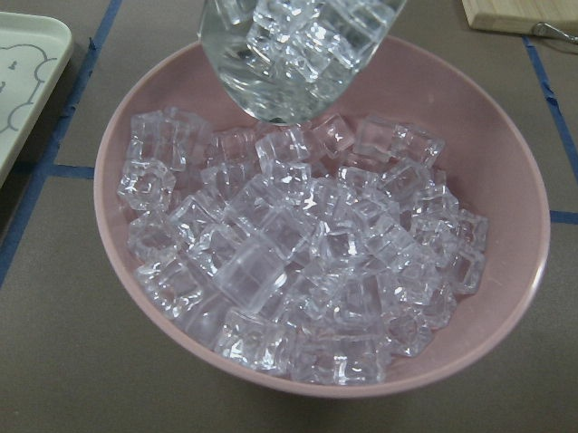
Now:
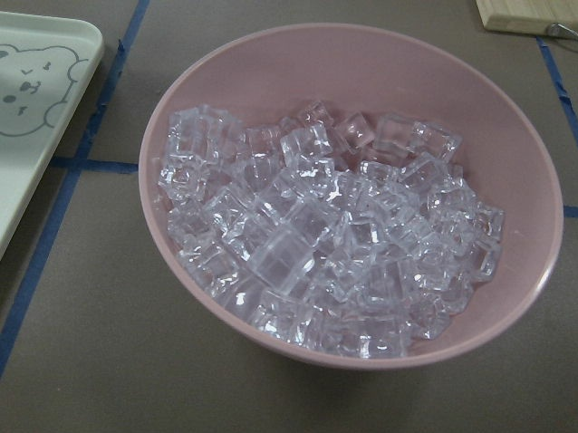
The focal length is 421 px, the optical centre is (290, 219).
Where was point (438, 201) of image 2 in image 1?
[419, 209]
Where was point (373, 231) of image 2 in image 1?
[351, 242]
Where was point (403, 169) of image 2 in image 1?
[384, 175]
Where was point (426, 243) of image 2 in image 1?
[406, 254]
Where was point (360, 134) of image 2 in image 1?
[339, 137]
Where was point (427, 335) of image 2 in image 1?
[407, 352]
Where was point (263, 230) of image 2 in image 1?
[230, 243]
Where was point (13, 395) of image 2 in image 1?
out of view
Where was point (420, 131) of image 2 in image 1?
[402, 135]
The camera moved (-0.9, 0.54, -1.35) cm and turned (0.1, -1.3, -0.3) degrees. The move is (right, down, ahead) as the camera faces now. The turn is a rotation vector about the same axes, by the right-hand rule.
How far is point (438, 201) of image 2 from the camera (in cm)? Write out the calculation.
In image 1: (419, 209)
Lens distortion: small
With the camera's turn undone = (419, 209) rotated by (-0.1, 1.3, 0.3) degrees = (430, 210)
Shift in y = 210 - 201 = 9 px, too small to triangulate
Depth ≈ 23.8 cm
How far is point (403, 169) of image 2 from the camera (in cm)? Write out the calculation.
In image 1: (384, 175)
Lens distortion: small
With the camera's turn undone = (384, 175) rotated by (-0.1, 1.3, 0.3) degrees = (394, 176)
Shift in x = 394 - 403 = -9 px, too small to triangulate
Depth ≈ 25.6 cm
